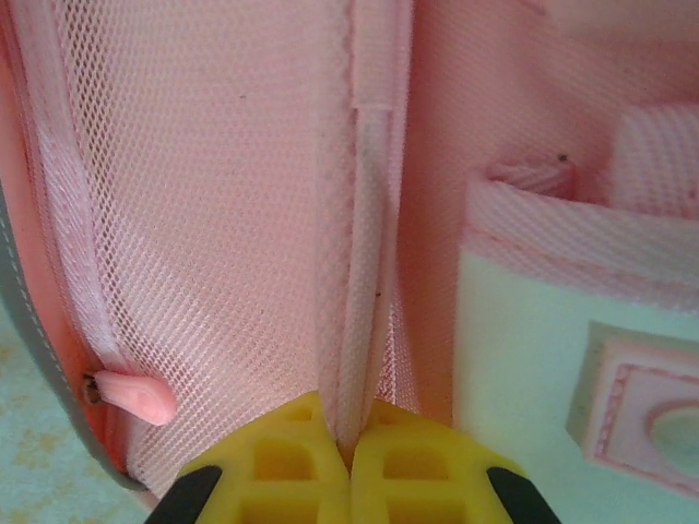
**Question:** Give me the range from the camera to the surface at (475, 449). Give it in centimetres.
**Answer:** 6.9 cm

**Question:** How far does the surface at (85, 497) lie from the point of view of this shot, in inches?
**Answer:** 24.2 in

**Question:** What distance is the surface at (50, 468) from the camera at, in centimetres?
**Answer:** 59.3 cm

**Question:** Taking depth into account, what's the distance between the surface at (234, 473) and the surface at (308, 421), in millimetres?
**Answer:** 18 mm

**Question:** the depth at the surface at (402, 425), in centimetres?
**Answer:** 7.7 cm

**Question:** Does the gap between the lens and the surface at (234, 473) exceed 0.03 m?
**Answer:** yep

